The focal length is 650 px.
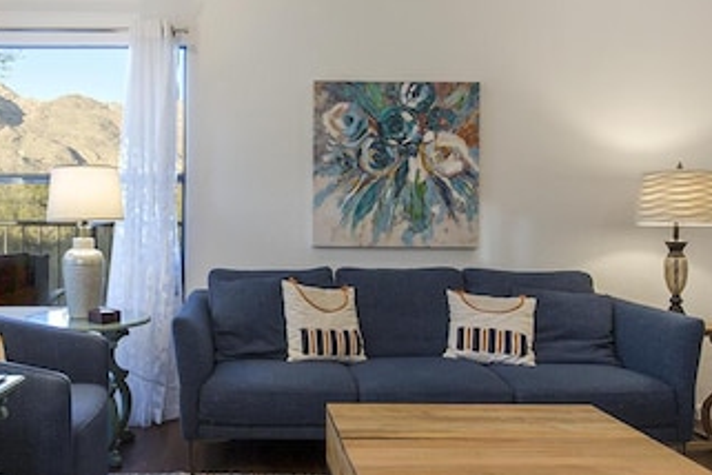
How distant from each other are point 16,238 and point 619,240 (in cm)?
346

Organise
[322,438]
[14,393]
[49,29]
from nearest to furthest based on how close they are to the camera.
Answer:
[14,393], [322,438], [49,29]

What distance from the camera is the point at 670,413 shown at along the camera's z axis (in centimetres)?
303

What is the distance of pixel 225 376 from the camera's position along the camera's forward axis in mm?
2830

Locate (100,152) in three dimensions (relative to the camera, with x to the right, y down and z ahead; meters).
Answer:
(-1.49, -0.50, 3.62)

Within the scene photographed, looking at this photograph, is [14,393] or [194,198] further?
[194,198]

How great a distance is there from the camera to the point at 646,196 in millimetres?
3657

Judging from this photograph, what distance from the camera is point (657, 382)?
307 centimetres

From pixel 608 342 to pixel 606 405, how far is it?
519 millimetres

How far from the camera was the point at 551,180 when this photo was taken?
386 cm

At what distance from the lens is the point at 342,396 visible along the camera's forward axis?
2.82 meters

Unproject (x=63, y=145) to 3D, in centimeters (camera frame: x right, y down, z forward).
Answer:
(-171, -54, 359)

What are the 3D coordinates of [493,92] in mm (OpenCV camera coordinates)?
(749, -821, 3812)

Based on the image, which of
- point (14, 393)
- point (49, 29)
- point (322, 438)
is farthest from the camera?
point (49, 29)

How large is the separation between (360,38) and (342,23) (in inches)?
5.2

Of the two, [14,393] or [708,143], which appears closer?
[14,393]

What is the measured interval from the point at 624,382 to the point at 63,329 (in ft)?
7.95

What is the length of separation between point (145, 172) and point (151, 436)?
1.39 metres

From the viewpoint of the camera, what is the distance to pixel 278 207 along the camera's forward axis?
3.66 m

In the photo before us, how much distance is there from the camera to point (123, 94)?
11.8 ft

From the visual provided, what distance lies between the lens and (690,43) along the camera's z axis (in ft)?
13.0

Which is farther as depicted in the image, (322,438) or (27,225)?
(27,225)

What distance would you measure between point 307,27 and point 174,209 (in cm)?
127
